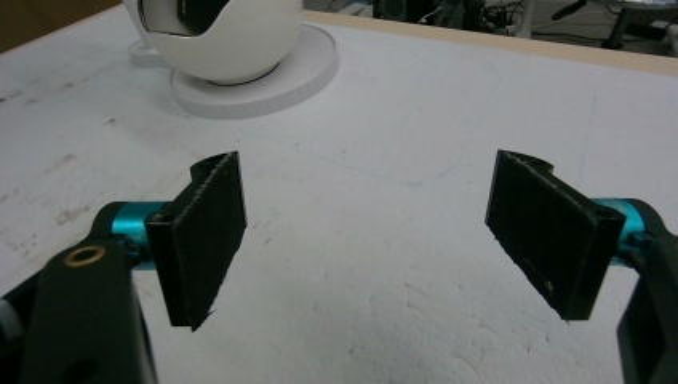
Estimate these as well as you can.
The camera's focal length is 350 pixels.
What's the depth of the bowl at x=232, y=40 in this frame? 25.6 centimetres
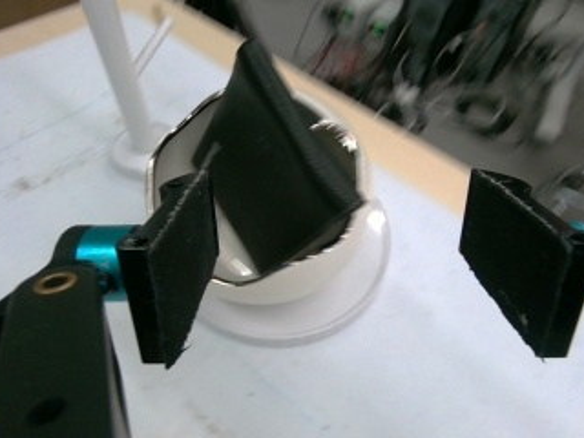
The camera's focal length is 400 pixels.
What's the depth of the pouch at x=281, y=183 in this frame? 20.3 centimetres
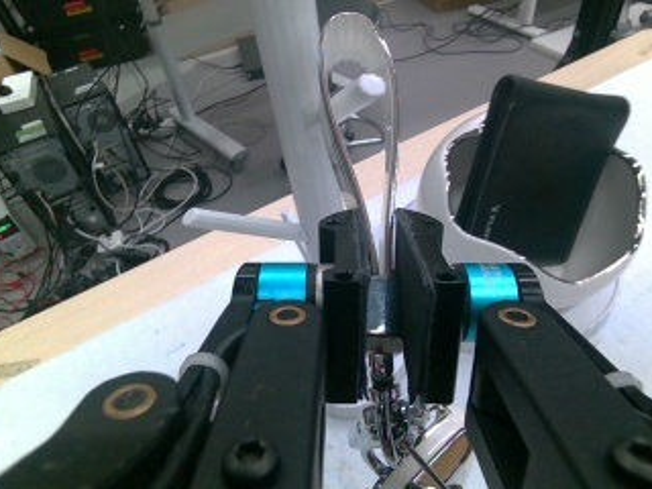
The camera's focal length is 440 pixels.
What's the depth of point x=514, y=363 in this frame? 6.3 centimetres
